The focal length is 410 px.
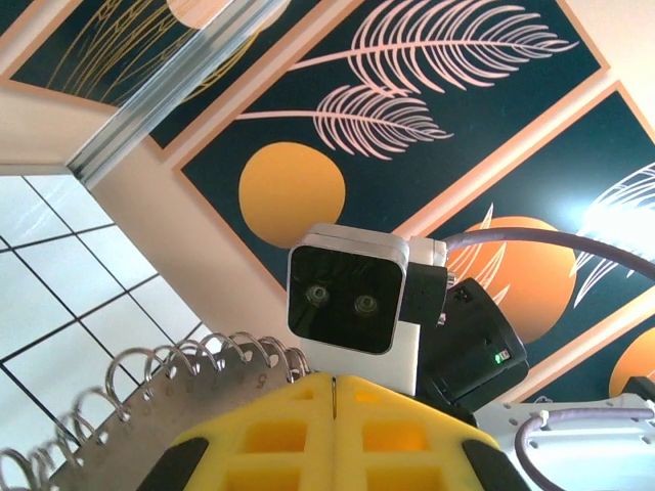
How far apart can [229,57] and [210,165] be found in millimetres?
172

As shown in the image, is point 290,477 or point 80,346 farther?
point 80,346

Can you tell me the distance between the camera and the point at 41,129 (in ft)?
1.735

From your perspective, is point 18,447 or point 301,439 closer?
point 301,439

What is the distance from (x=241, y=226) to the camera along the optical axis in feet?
2.284

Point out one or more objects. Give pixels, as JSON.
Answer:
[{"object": "keyring", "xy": [154, 414]}]

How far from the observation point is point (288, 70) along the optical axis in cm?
63.9

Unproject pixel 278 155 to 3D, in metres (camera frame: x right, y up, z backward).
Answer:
(-0.077, 0.151, -0.668)

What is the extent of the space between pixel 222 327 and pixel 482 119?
54.7 centimetres

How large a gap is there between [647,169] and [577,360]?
1.111ft

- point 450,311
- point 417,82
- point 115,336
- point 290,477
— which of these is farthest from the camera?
point 417,82

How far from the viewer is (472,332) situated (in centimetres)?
22.5

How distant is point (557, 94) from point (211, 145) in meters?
0.555

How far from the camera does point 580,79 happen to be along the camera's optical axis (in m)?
0.615

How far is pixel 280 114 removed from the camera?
65.4 centimetres

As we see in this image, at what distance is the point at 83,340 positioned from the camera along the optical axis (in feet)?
1.395

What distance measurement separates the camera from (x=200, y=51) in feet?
2.020

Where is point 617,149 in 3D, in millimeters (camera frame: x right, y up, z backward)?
(461, 155, -632)
